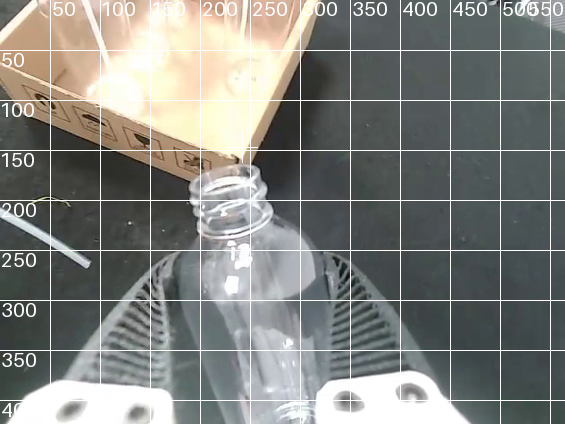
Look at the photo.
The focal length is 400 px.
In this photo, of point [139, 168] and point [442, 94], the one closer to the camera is point [139, 168].
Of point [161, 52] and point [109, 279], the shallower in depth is point [109, 279].
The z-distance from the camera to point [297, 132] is 28.2 cm.
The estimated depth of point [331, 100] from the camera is 29.6 cm.
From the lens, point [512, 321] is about 24.2 cm away.
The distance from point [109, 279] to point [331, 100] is 19.3 cm.
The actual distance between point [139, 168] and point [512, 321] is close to 24.9 cm.
